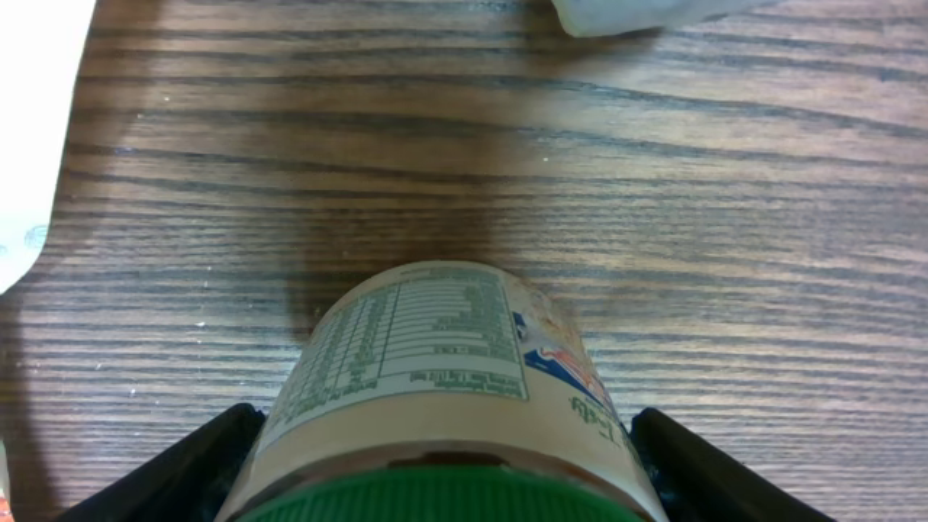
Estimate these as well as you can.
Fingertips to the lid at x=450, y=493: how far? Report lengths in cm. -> 4.1
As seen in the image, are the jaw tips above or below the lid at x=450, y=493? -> above
